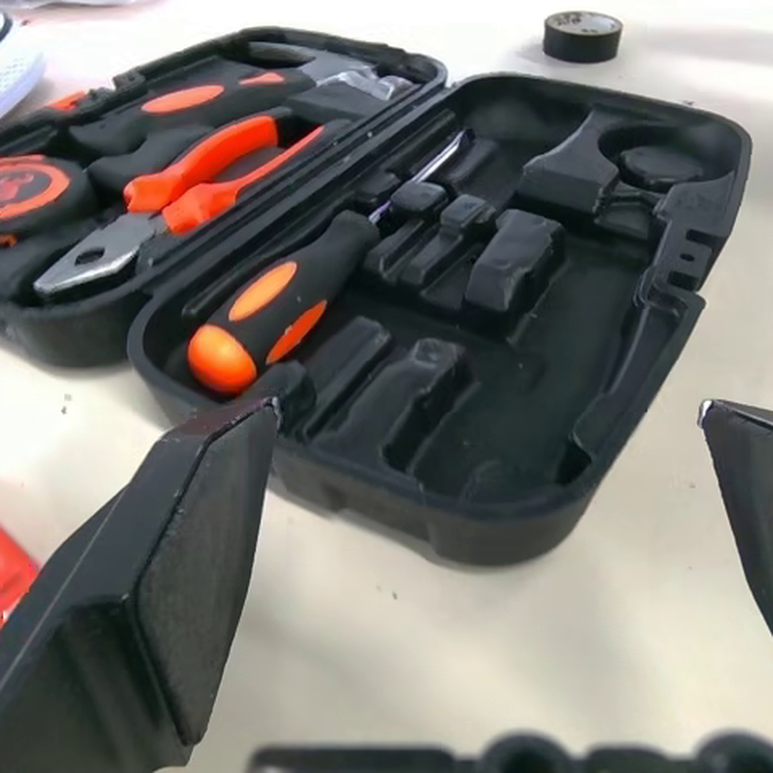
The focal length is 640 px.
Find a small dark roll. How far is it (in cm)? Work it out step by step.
Pixel: (583, 31)
Edges: (545, 34), (619, 40)
Apparent span = sqrt((619 - 545)^2 + (40 - 34)^2) = 74 px
Actual span ≈ 4.7 cm
Distance = focal length * actual span / apparent span = 640 * 4.7 / 74 = 40.6 cm
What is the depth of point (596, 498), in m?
0.175
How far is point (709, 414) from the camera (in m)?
0.103
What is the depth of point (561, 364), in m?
0.205
